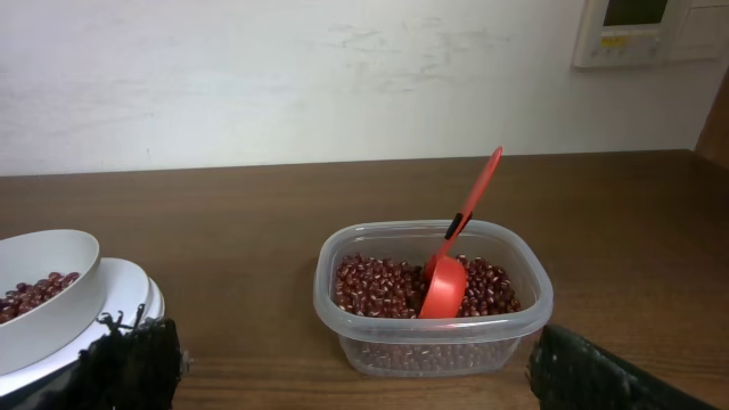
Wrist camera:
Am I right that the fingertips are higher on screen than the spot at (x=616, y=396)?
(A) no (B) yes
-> (B) yes
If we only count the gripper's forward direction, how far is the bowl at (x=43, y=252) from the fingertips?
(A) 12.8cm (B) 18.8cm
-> (B) 18.8cm
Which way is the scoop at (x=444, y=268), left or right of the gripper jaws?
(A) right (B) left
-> (A) right
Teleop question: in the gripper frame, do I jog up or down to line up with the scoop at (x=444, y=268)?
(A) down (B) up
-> (A) down
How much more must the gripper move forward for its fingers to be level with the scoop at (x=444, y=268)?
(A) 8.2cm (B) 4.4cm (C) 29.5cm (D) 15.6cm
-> (D) 15.6cm
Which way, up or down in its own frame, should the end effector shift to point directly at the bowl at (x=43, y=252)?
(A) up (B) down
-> (B) down
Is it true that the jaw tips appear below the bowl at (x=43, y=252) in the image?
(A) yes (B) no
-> (A) yes
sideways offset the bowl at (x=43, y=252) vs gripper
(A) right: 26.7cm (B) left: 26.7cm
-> (B) left: 26.7cm
